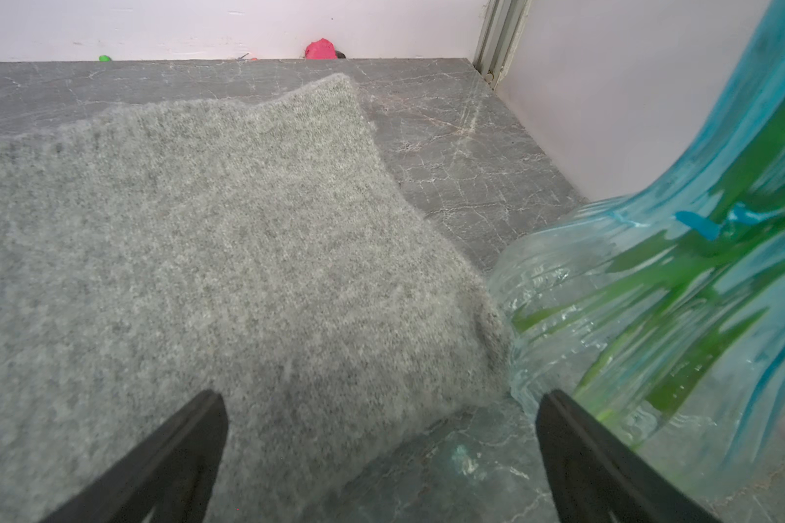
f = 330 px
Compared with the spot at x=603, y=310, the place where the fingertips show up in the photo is lower.
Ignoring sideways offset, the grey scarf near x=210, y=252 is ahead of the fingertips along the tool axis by 0.068 meters.
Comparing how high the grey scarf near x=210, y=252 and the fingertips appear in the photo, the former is higher.
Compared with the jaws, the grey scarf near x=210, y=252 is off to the left.
